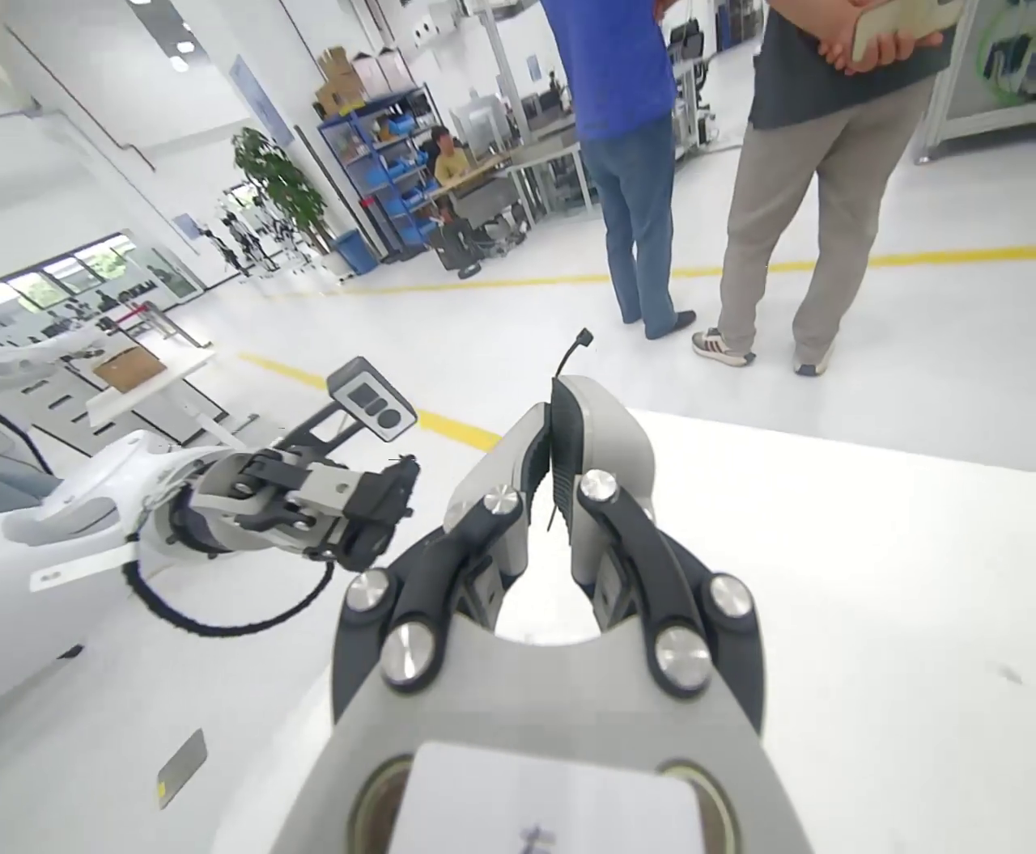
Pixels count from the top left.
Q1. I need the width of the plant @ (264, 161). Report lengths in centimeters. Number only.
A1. 54

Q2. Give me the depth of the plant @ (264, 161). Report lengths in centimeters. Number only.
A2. 425

